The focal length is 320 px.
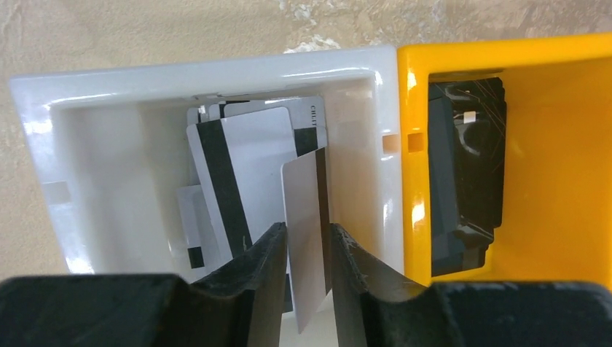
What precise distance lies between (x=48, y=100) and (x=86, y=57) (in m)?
0.084

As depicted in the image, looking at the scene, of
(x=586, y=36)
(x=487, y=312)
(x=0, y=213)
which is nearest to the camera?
(x=487, y=312)

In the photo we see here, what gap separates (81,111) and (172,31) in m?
0.084

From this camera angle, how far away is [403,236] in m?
0.126

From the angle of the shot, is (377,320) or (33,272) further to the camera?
(33,272)

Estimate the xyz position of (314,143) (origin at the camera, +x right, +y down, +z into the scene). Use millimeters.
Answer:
(5, -17, 179)

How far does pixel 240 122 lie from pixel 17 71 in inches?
4.26

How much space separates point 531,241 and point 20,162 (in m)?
0.291

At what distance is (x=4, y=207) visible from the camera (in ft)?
0.540

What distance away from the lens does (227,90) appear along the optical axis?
10.6 centimetres

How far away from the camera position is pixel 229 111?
16.7 cm

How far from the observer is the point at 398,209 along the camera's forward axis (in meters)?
0.121

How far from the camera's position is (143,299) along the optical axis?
0.032 m

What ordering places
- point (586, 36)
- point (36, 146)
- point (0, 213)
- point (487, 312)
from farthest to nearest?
1. point (0, 213)
2. point (586, 36)
3. point (36, 146)
4. point (487, 312)

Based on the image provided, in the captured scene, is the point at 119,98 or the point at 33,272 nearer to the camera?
the point at 119,98

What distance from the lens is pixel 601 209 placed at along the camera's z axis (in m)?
0.152

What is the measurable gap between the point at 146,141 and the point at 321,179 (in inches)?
3.70

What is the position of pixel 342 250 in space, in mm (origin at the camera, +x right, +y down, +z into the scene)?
(12, 26, 105)

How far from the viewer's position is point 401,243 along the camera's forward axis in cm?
12.4

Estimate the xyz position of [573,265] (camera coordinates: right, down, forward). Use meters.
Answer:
(0.146, 0.050, 0.167)

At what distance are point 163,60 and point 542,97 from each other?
0.208 metres

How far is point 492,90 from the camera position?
0.638ft
